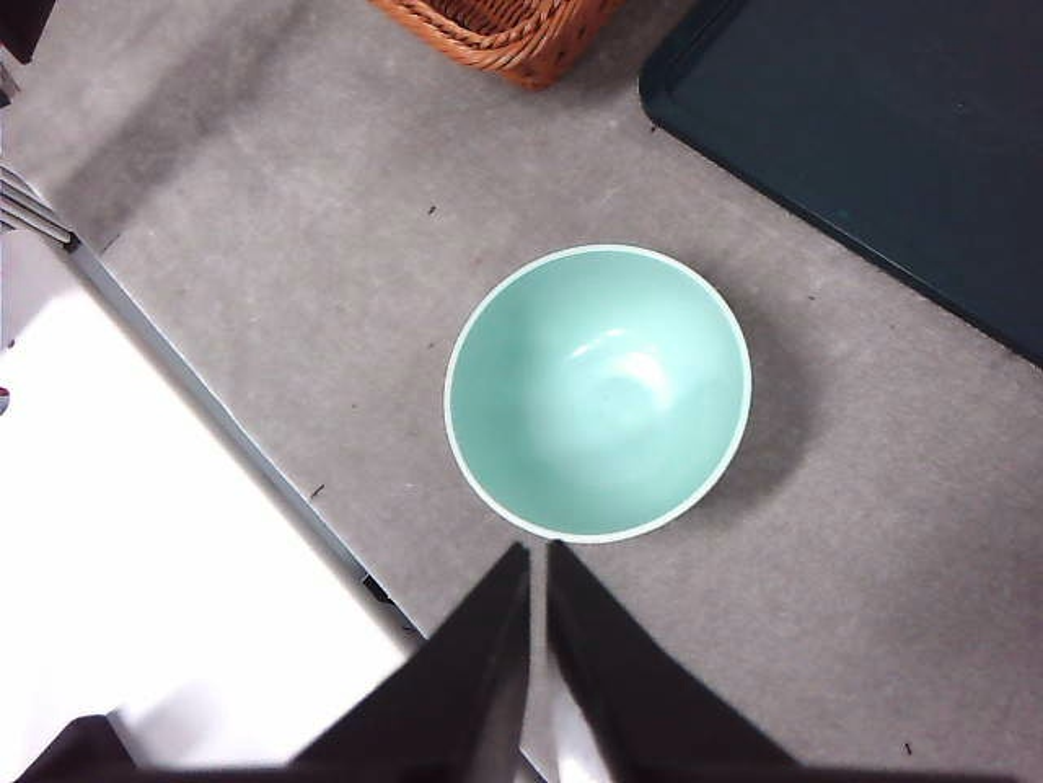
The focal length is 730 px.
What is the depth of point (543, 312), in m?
0.316
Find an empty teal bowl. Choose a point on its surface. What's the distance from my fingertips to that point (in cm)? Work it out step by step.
Where the fingertips would meet: pixel (540, 565), depth ≈ 12.3 cm
Empty teal bowl: pixel (598, 393), depth ≈ 33.6 cm
Forward = object depth − fingertip depth = 33.6 − 12.3 = 21.3 cm
Right of the fingertips ≈ 2.9 cm
Down from the fingertips ≈ -2.8 cm
Total distance = √(forward² + right² + down²) = √(21.3² + 2.9² + (-2.8)²) = 21.7 cm
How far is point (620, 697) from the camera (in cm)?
7.6
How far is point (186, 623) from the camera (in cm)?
36.2
